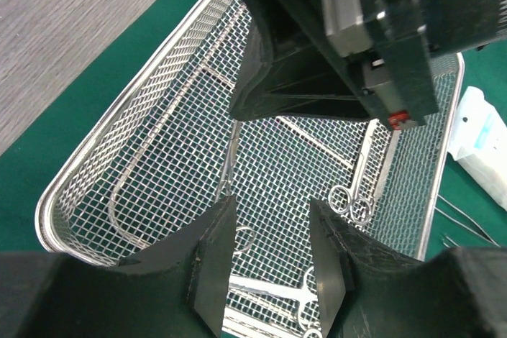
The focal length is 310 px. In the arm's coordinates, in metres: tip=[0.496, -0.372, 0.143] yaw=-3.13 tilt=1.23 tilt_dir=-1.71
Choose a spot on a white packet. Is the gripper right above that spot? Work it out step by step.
White packet: at (495, 158)
Going straight down, the gripper lands at: (217, 231)
Gap right in the image ≈ 0.335 m
Gap up in the image ≈ 0.103 m
Image right, in the arm's axes = (cos(yaw), sin(yaw)) = (cos(-3.13), sin(-3.13)) = (-1.000, -0.012)
Image up, in the arm's axes = (-sin(yaw), cos(yaw)) = (0.012, -1.000)
Move = gap right × image right + gap up × image up = 0.335 × (-1.000, -0.012) + 0.103 × (0.012, -1.000) = (-0.334, -0.107) m
New position = tip + move = (0.496, -0.372) + (-0.334, -0.107) = (0.162, -0.479) m
Distance to move = √((-0.334)² + (-0.107)²) = 0.351 m
Lined up (within 0.02 m)? 0.351 ≥ 0.02, so no
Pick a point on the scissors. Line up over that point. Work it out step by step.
Scissors: at (352, 192)
Going straight down, the gripper lands at: (217, 231)
Gap right in the image ≈ 0.131 m
Gap up in the image ≈ 0.044 m
Image right, in the arm's axes = (cos(yaw), sin(yaw)) = (cos(-3.13), sin(-3.13)) = (-1.000, -0.012)
Image up, in the arm's axes = (-sin(yaw), cos(yaw)) = (0.012, -1.000)
Move = gap right × image right + gap up × image up = 0.131 × (-1.000, -0.012) + 0.044 × (0.012, -1.000) = (-0.130, -0.046) m
New position = tip + move = (0.496, -0.372) + (-0.130, -0.046) = (0.366, -0.418) m
Distance to move = √((-0.130)² + (-0.046)²) = 0.138 m
Already lined up (within 0.02 m)? 0.138 ≥ 0.02, so no
